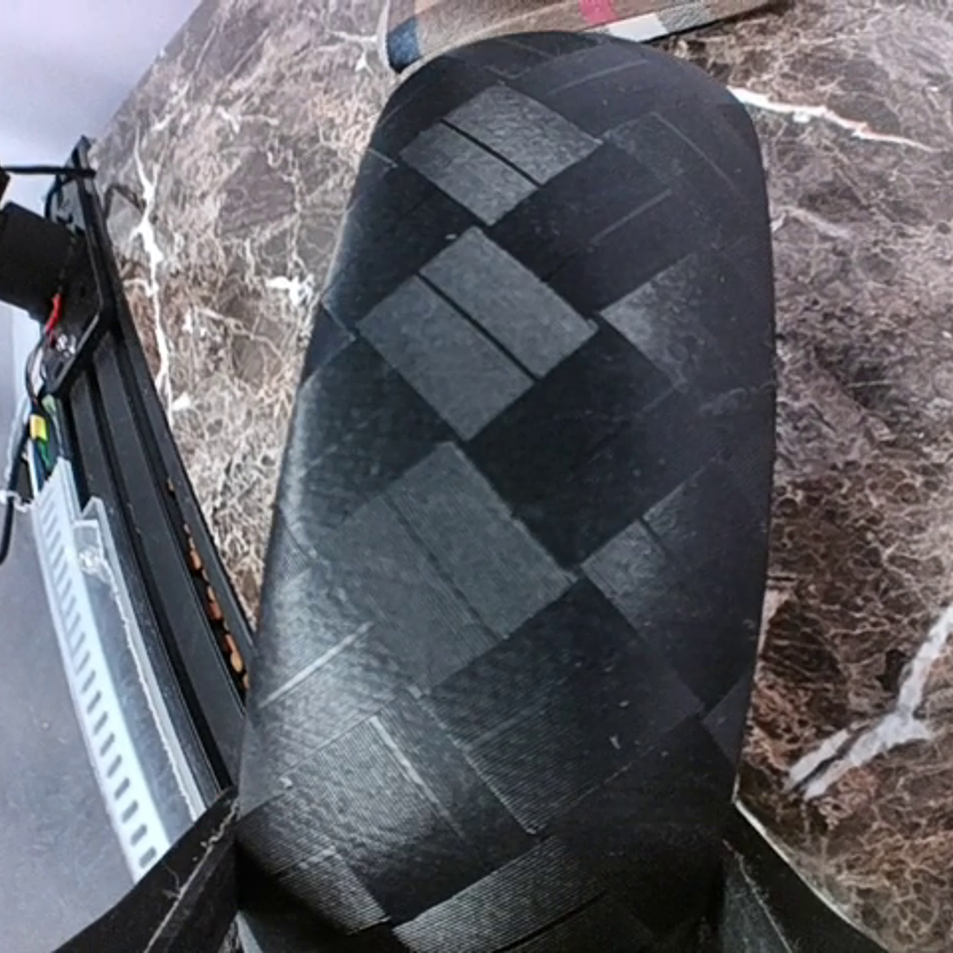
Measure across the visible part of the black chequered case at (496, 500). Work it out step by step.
Physical size ≈ 5.7 cm
Endpoints: (281, 471), (767, 537)
Apparent size = sqrt((767 - 281)^2 + (537 - 471)^2) = 490 px
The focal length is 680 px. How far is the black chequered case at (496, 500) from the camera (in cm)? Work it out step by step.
Depth = focal length * physical size / apparent size = 680 * 5.7 / 490 = 7.9 cm
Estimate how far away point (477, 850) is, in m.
0.065
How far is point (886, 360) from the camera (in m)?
0.130
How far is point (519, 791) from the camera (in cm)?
6.6
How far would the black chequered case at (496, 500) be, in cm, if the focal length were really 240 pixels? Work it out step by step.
Depth = focal length * physical size / apparent size = 240 * 5.7 / 490 = 2.8 cm
